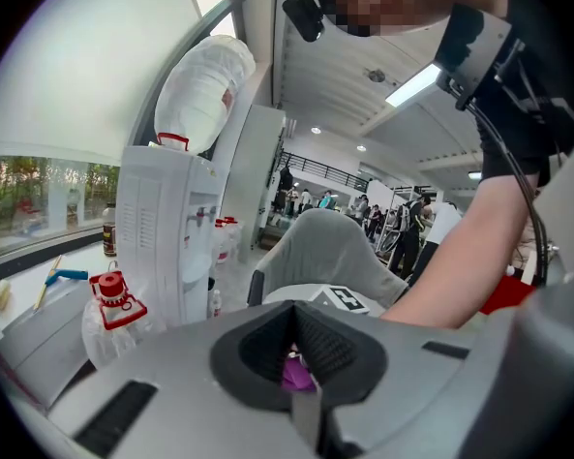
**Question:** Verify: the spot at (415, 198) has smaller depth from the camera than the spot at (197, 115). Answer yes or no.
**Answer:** no

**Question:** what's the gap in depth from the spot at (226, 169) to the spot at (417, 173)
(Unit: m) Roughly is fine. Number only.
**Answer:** 1.4

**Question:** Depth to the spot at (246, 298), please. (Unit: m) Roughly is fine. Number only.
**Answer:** 1.1

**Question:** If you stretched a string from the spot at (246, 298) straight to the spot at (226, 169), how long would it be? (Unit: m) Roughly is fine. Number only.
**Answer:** 1.3

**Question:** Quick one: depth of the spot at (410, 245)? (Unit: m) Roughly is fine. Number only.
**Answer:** 2.0

